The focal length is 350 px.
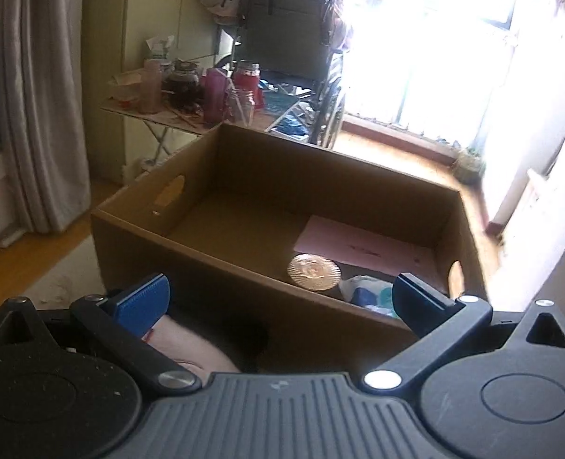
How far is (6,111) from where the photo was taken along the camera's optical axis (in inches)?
34.17

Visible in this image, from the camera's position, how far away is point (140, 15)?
1141 millimetres

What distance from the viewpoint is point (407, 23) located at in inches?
79.61

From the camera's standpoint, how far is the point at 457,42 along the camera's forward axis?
1.973m

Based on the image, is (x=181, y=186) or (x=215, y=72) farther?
(x=215, y=72)

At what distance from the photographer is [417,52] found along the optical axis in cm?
212.9

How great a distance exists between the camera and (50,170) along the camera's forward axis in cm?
107.9

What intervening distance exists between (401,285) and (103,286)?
374mm

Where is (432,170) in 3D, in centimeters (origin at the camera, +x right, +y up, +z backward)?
(109.7, 41.0, -238.5)

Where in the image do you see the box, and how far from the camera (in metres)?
(274, 263), 0.471 metres

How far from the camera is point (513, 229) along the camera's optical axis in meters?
1.595

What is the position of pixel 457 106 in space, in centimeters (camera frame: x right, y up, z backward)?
(129.9, 87.5, -224.6)

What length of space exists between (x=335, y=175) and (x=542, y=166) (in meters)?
1.685

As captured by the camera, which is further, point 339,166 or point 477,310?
point 339,166

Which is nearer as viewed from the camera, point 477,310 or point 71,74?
point 477,310

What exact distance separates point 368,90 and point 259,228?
2242 mm

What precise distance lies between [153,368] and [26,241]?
1.466 m

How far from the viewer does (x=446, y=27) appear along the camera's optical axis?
76.40 inches
